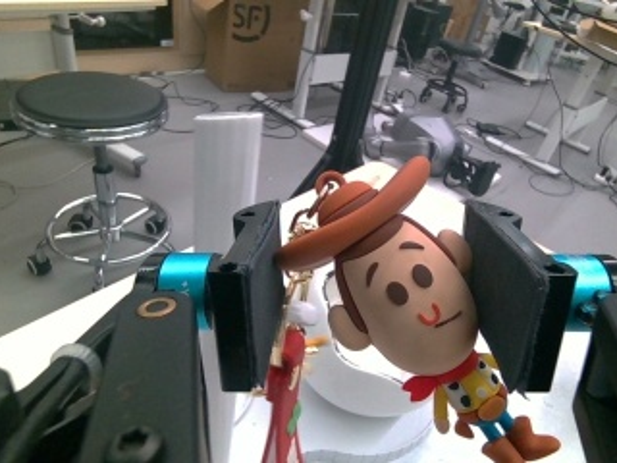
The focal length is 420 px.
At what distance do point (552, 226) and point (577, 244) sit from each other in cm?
13.8

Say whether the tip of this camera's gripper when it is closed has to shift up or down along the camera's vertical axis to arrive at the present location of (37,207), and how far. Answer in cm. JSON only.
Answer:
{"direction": "up", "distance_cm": 8.5}

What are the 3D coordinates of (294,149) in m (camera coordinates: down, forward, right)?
(-0.408, 2.098, -0.068)

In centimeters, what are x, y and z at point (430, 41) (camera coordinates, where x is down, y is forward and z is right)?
(-159.8, 344.8, 103.3)

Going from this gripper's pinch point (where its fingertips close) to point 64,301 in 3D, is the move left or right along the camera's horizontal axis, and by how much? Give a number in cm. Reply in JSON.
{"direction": "left", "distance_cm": 65.1}

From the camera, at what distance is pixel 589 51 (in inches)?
78.61

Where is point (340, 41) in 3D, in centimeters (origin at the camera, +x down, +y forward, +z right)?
(-101.0, 221.5, 17.2)

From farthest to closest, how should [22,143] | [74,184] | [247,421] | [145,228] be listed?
[22,143] > [74,184] > [145,228] > [247,421]

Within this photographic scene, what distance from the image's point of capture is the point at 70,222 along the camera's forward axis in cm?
126.0

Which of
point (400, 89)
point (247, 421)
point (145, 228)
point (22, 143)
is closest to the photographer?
point (247, 421)

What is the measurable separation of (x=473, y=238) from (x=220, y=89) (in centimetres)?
260.3

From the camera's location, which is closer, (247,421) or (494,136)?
(247,421)

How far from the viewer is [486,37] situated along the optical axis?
3768mm

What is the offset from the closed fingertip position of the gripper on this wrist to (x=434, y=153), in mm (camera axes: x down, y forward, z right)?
(-355, 1719, 547)

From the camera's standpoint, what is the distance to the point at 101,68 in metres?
2.280

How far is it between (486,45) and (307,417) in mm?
4330

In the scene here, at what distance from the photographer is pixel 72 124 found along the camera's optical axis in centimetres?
87.8

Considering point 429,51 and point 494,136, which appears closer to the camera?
point 494,136

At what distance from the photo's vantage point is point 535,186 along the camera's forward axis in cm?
225.3

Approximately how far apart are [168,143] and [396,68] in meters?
2.227

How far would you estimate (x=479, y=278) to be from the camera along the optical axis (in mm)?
94

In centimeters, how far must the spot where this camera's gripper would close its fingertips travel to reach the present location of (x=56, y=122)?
95.1

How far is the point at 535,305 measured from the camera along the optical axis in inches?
2.82

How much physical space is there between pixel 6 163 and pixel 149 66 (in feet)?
3.750

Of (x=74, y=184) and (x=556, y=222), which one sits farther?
(x=556, y=222)

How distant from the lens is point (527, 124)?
3.016 metres

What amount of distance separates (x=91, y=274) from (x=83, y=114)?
1.662 feet
